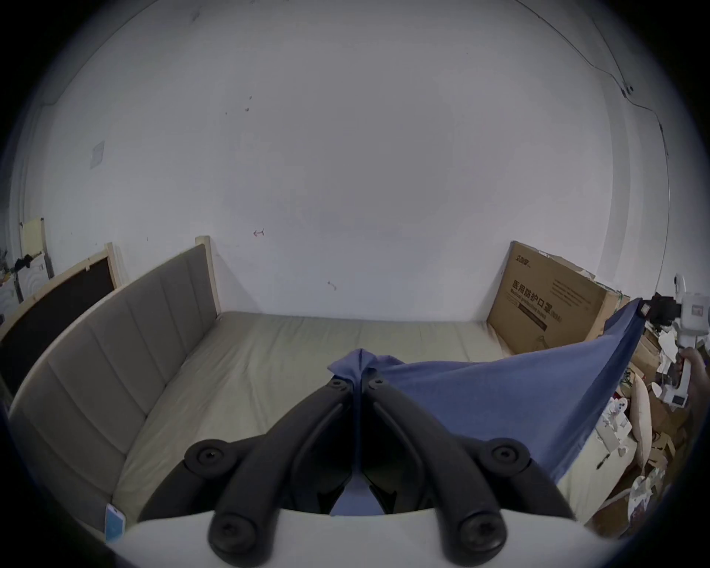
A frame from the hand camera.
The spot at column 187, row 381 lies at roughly 519 millimeters from the camera.
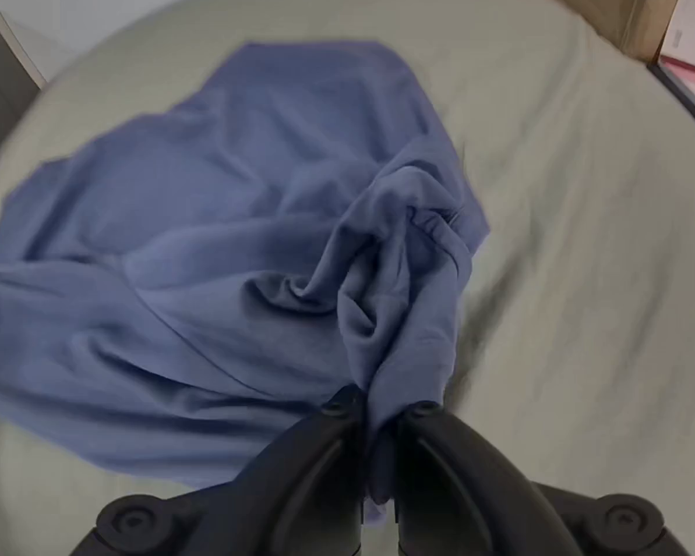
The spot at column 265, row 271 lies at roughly 182 millimeters from the camera.
